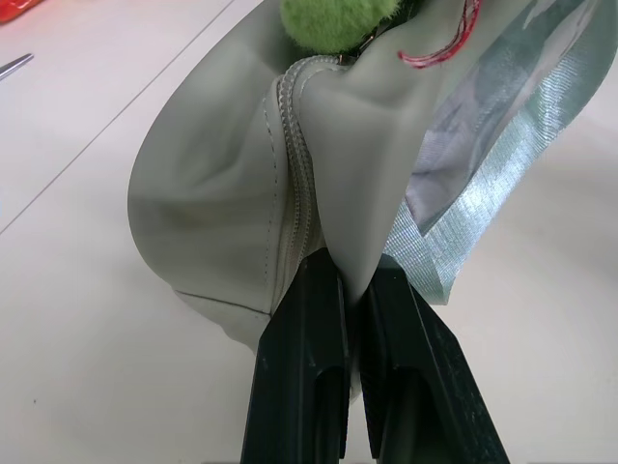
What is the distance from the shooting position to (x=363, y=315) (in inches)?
2.86

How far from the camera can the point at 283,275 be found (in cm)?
10.6

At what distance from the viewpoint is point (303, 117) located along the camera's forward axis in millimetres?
76

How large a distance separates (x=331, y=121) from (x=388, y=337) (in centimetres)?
4.0

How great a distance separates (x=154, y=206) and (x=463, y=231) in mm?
98

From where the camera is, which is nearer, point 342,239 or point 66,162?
point 342,239

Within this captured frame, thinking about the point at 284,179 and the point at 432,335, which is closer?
the point at 432,335

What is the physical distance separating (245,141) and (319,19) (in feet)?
0.097

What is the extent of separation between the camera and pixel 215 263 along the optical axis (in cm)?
11.0

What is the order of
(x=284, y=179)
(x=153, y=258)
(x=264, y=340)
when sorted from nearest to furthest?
(x=264, y=340), (x=284, y=179), (x=153, y=258)

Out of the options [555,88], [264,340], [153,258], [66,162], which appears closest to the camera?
[264,340]

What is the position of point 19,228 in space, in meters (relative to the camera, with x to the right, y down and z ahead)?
(-0.199, -0.003, 0.261)

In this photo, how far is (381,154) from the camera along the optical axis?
6.8 centimetres

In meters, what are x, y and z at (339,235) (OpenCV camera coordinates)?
(0.006, 0.000, 0.077)

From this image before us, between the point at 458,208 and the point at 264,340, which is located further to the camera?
the point at 458,208

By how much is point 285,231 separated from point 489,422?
0.058 m

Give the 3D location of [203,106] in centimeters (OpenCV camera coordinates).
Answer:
(-2.5, -3.0, 9.1)

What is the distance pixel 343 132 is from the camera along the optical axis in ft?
0.231

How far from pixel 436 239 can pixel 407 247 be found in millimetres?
16

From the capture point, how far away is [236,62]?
9.1 centimetres

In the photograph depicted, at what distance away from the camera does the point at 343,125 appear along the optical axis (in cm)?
7.0

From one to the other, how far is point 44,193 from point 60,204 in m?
0.019

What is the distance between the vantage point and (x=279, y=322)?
0.214 feet
